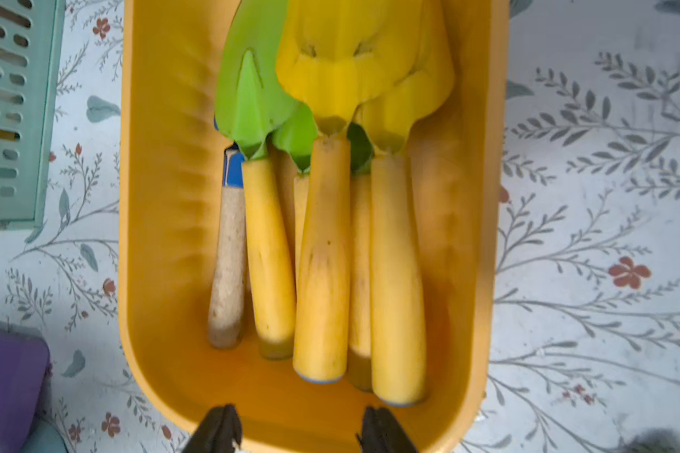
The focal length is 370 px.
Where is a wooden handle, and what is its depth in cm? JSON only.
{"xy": [396, 297], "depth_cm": 15.7}
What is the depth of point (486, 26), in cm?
13.6
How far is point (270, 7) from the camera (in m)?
0.19
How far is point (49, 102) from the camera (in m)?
0.28
